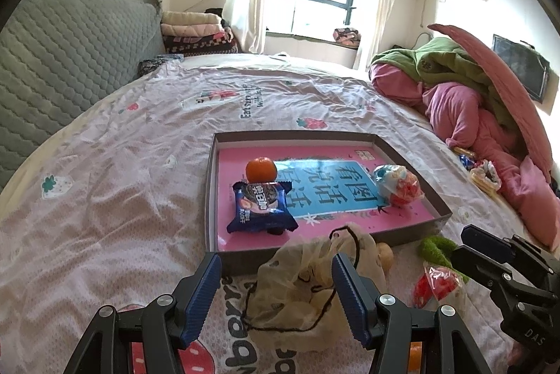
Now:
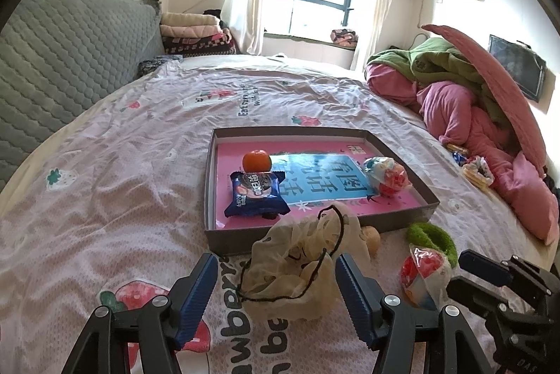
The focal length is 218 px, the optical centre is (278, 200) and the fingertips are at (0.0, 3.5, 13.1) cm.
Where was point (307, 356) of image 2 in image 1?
out of view
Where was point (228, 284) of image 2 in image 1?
[232, 310]
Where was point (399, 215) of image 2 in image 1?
[412, 228]
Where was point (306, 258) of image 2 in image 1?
[315, 280]
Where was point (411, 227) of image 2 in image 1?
[424, 241]
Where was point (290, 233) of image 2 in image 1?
[300, 257]
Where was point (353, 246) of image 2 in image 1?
[369, 271]
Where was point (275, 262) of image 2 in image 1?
[283, 288]
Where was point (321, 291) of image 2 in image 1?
[334, 320]
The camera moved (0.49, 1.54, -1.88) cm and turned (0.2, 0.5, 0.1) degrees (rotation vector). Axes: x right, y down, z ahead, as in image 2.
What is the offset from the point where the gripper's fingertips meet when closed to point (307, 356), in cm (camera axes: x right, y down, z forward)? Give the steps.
Match in image 1: out of view, so can't triangulate
Estimated depth ≈ 14.1 cm
Right of the camera ≈ 2.3 cm
Down from the camera ≈ 12.4 cm
Offset = (right, down, depth) − fingertips = (2.3, 12.4, 14.1) − (0.0, 3.5, 13.1) = (2.3, 8.9, 1.0) cm
Would the fingertips close on that exact spot? no
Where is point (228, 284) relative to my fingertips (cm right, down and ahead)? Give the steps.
Match in image 1: (232, 310)
Lens distortion: too large to triangulate
Estimated depth ≈ 16.9 cm
Right of the camera ≈ -4.2 cm
Down from the camera ≈ 7.0 cm
Offset = (right, down, depth) − fingertips = (-4.2, 7.0, 16.9) − (0.0, 3.5, 13.1) = (-4.2, 3.5, 3.8) cm
Would the fingertips close on that exact spot? no
